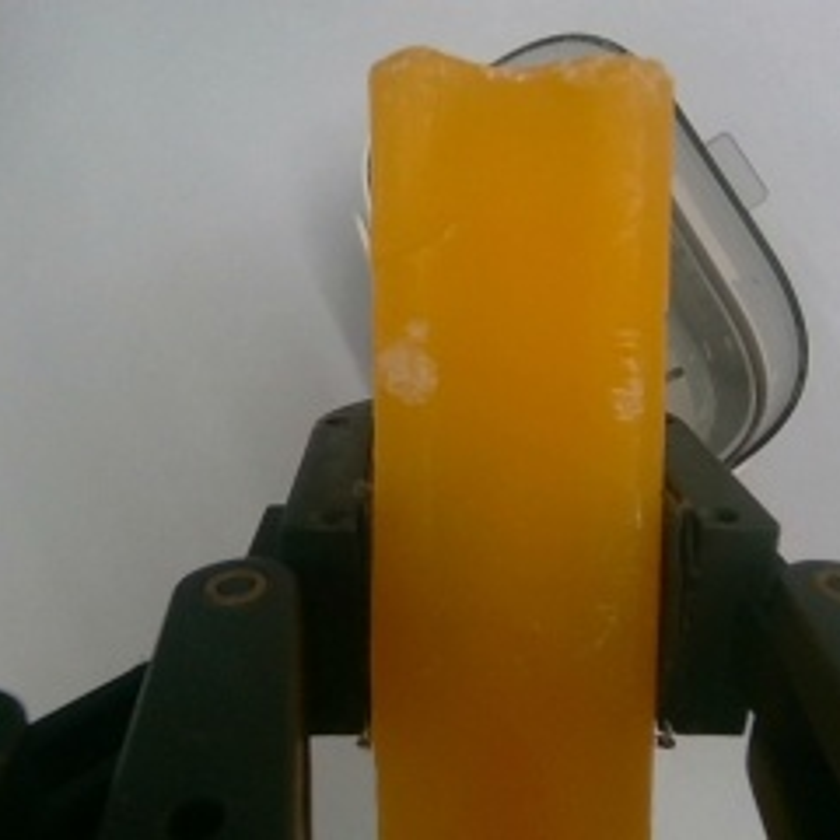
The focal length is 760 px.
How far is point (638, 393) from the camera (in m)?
0.076
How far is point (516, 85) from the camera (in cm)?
7.4
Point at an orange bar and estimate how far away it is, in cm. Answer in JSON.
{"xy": [519, 152], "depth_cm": 7.4}
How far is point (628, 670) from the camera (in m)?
0.078
